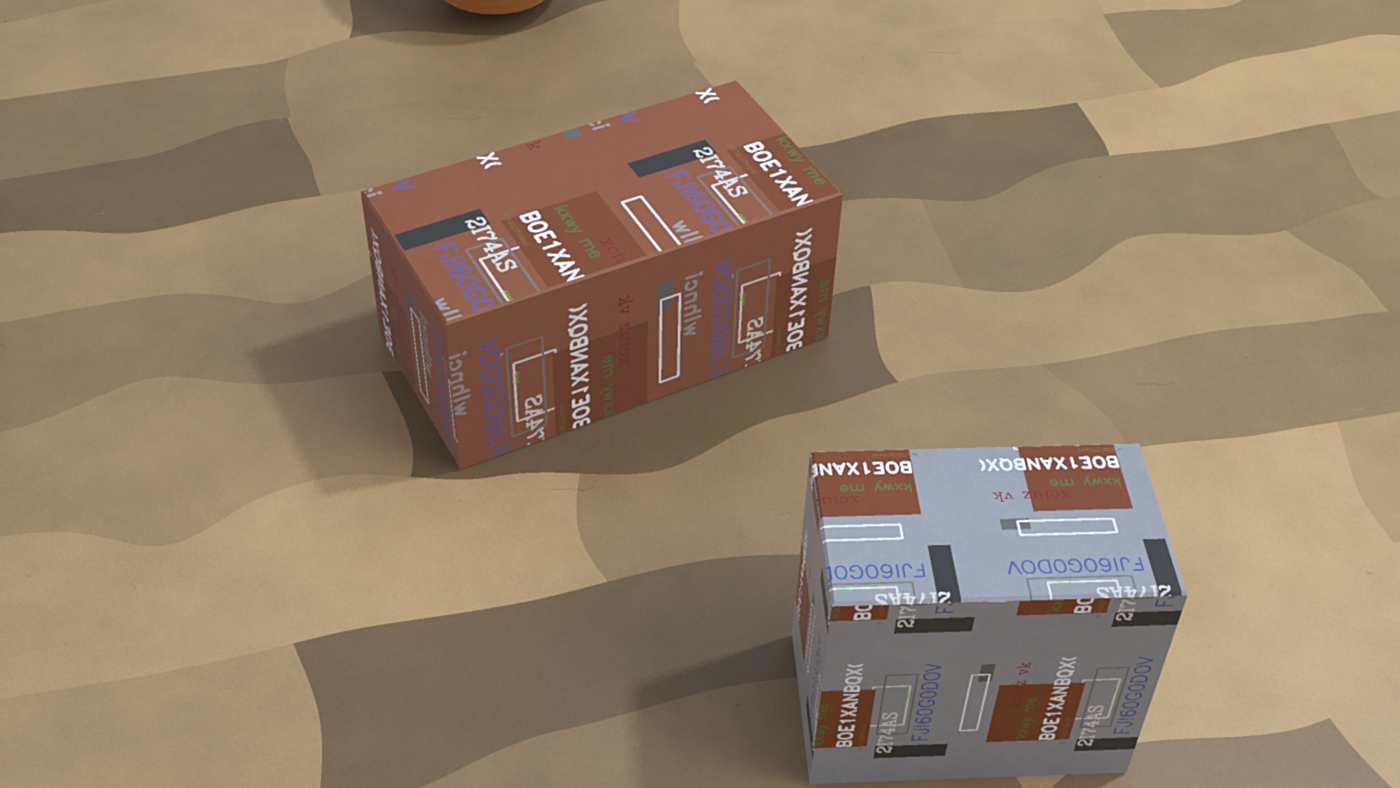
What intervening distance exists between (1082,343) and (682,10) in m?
0.247

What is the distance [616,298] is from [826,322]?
0.091 metres

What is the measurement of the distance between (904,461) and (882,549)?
1.24 inches

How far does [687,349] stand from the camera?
0.589 metres

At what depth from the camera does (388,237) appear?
55.8cm

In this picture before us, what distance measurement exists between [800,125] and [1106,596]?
1.034 ft

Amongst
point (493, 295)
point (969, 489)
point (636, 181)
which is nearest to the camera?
point (969, 489)

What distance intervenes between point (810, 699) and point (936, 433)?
134 mm

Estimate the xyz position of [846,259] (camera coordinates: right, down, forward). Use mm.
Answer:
(53, -49, 652)

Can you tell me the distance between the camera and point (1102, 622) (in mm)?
448

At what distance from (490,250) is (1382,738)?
0.298 m

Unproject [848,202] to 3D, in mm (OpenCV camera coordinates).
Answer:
(56, -72, 675)

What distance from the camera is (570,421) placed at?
58.4 cm

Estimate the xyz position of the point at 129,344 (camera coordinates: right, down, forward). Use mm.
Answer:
(-195, -17, 611)

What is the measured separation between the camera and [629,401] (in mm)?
592

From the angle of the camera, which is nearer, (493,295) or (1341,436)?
(493,295)

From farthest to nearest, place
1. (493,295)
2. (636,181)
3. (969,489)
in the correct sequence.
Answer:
(636,181) > (493,295) > (969,489)

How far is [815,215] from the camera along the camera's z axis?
0.577 m

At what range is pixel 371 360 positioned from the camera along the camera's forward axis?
608 mm

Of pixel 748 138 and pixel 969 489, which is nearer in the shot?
pixel 969 489

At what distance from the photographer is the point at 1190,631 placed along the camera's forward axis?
535 mm

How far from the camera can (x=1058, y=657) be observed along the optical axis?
18.03 inches
